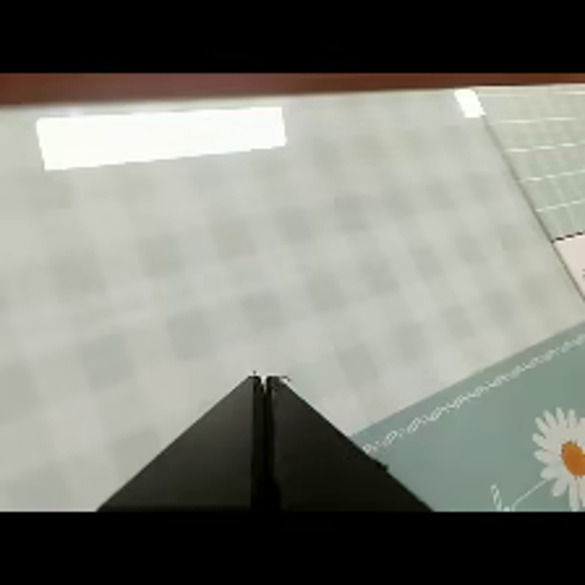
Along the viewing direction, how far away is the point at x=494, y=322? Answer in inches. 28.0 inches
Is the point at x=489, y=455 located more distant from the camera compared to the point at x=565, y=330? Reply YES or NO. NO
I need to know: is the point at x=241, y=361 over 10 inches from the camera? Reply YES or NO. YES
